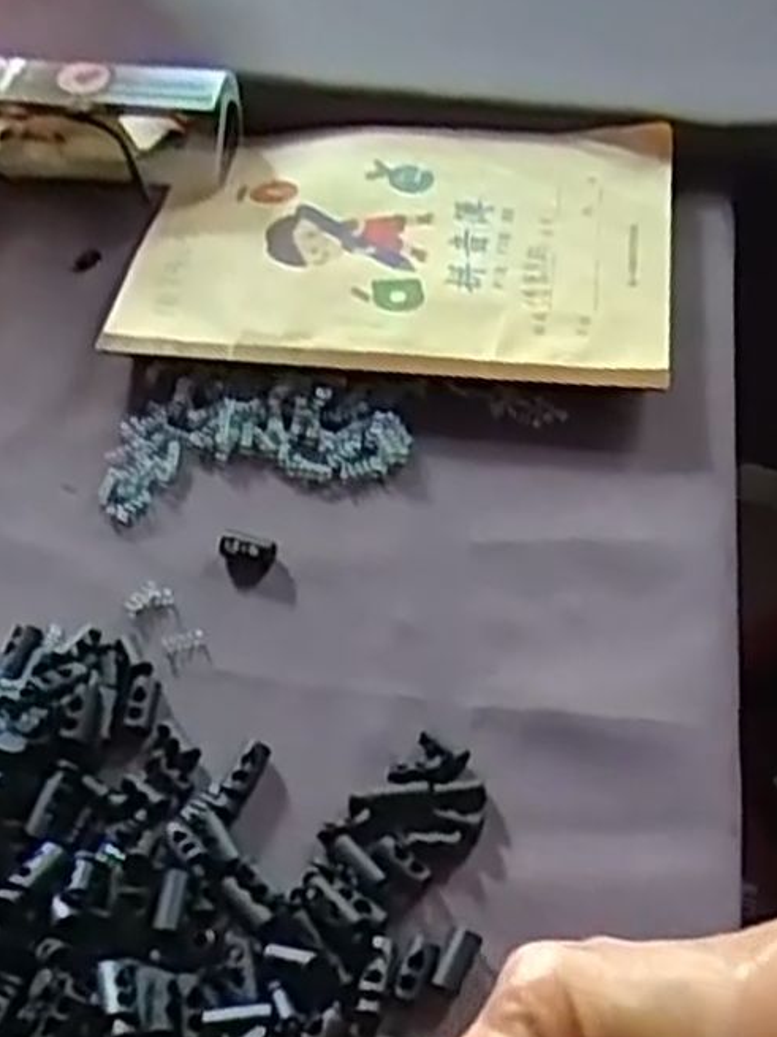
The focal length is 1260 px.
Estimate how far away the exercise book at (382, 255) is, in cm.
49.2
